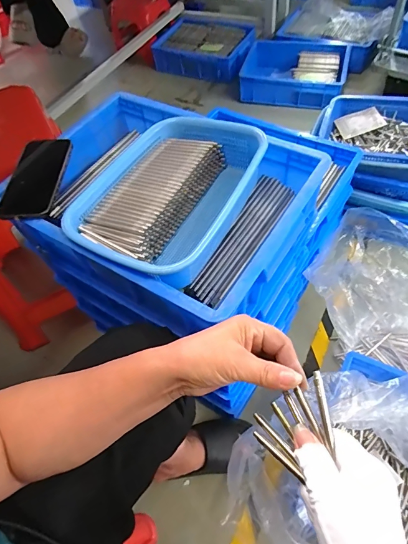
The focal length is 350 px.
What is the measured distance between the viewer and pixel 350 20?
1541mm

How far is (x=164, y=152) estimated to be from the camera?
1.852 ft

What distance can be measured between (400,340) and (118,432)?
2.453 feet

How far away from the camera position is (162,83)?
5.271ft

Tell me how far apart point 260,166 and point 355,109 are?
61.2 cm

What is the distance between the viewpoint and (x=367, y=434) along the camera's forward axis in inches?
27.88

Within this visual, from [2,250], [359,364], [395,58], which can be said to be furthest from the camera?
[395,58]

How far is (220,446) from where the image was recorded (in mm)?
679

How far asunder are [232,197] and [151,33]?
5.206 feet

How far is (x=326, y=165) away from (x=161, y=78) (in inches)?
55.33

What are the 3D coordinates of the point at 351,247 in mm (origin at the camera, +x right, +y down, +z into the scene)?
(394, -63, 939)

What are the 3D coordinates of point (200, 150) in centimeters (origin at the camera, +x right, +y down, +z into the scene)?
(-0.6, -18.5, 54.9)

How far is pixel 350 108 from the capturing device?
98.6 cm

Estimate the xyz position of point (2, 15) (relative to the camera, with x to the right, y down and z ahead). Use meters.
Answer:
(-1.035, -1.307, 1.879)

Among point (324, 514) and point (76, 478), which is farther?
point (76, 478)

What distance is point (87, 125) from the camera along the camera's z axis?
0.609 m

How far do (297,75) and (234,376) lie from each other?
59.05 inches

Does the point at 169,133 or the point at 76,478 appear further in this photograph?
the point at 169,133

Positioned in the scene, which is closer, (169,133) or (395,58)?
(169,133)

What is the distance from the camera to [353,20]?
60.68 inches

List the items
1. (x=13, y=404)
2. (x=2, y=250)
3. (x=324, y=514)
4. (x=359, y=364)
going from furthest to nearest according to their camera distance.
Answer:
(x=2, y=250) > (x=359, y=364) > (x=13, y=404) > (x=324, y=514)

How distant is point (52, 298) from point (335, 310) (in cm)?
67.4

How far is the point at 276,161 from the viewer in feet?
1.767
